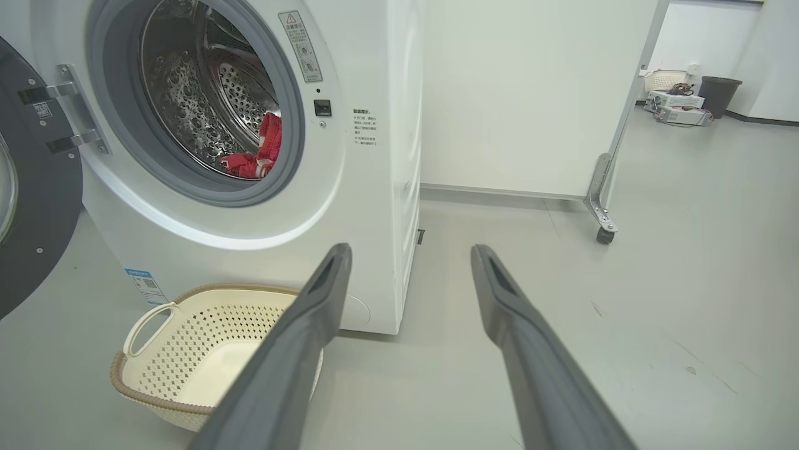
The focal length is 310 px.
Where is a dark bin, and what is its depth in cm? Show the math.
Pixel: (718, 94)
Edge pixels: (700, 87), (729, 102)
Size in pixels = √((729 − 700)² + (102 − 87)²) = 33 px
Real size ≈ 21.1 cm
Distance = focal length × real size ÷ size in pixels = 310 × 21.1 ÷ 33 = 198.2 cm
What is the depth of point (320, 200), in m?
0.455
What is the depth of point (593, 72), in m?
0.766
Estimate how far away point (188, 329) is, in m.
0.531
